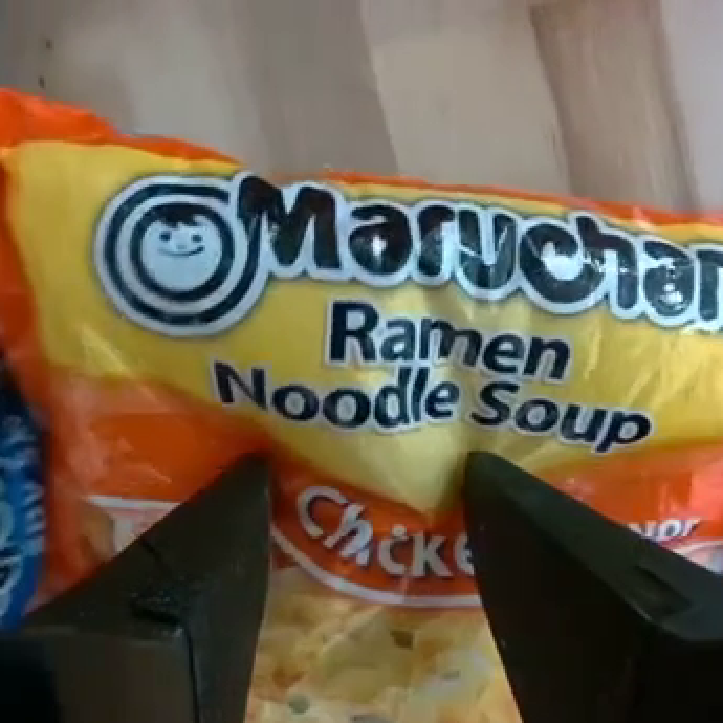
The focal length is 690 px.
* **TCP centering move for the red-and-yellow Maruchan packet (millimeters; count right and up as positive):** [-4, 29]
